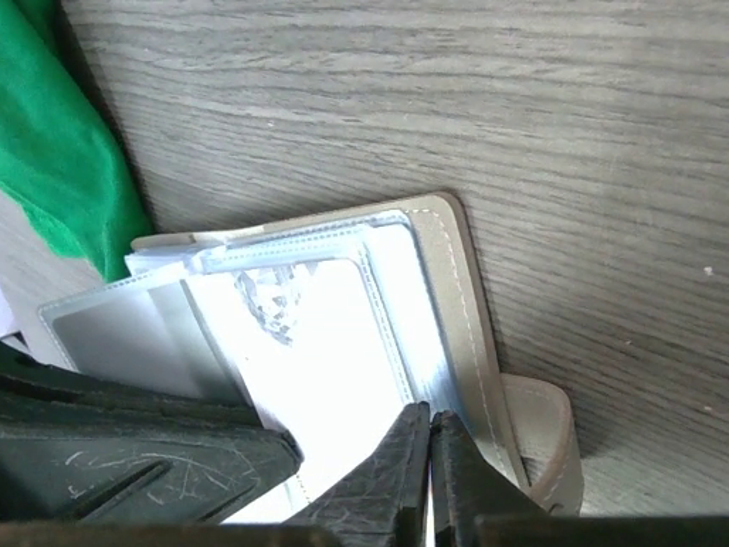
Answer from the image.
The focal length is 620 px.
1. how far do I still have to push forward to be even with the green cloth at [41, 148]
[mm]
112 mm
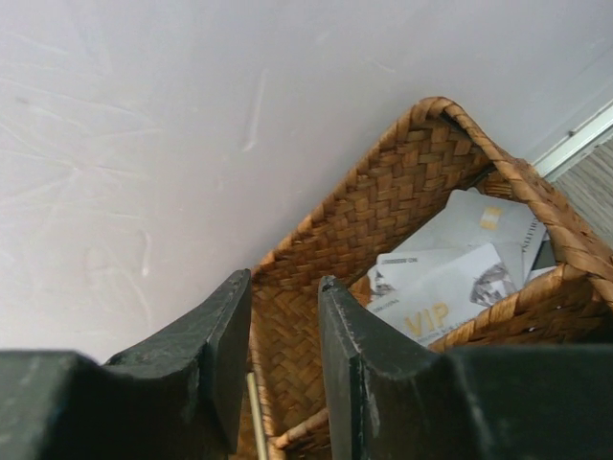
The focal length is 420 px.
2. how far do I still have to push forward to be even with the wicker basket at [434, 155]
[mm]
79 mm
